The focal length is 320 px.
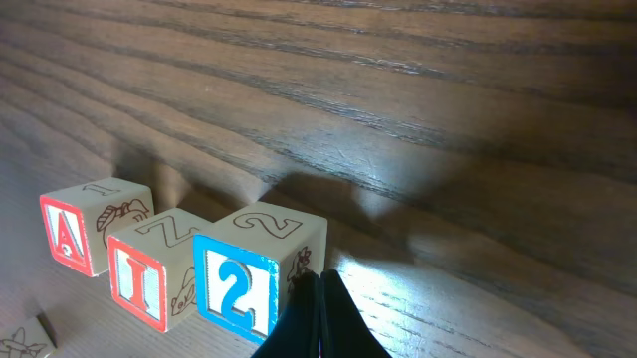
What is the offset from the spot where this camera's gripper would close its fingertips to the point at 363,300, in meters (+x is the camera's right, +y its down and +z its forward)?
(0.016, 0.006, 0.013)

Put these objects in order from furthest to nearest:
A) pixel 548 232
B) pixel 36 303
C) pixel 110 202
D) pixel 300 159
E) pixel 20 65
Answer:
pixel 36 303, pixel 20 65, pixel 110 202, pixel 300 159, pixel 548 232

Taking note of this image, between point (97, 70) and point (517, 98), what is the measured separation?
0.525ft

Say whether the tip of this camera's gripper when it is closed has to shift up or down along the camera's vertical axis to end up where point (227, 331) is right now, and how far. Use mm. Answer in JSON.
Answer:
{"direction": "down", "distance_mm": 35}

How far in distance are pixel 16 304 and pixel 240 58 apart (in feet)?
0.985

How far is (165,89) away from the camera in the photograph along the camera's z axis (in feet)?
0.408

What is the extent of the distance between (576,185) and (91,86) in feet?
0.599

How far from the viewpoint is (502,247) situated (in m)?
0.084

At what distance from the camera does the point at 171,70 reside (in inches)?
4.76

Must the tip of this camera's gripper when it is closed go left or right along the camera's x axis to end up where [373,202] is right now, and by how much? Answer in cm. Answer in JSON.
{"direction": "right", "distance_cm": 1.8}

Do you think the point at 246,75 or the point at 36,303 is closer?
the point at 246,75

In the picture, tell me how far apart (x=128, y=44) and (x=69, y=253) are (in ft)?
0.287

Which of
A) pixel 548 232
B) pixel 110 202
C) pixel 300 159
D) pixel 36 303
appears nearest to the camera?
pixel 548 232

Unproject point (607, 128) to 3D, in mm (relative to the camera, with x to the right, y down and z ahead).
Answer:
(63, -10, 69)

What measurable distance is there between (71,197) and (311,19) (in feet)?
0.375

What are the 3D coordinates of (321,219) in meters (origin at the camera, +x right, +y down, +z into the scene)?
(0.002, 0.014, 0.105)

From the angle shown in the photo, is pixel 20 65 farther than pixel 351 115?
Yes

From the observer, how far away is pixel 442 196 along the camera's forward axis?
0.088m

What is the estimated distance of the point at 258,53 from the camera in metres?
0.102

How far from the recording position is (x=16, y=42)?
0.164 meters

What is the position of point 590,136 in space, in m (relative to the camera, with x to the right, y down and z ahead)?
(0.060, -0.009, 0.070)

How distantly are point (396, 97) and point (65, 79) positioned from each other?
158 millimetres

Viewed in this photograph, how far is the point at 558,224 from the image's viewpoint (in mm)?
77

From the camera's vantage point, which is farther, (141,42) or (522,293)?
(141,42)

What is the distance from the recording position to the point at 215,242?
0.289 feet

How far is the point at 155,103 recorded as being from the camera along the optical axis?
129 mm

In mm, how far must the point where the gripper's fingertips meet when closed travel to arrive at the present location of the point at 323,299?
20
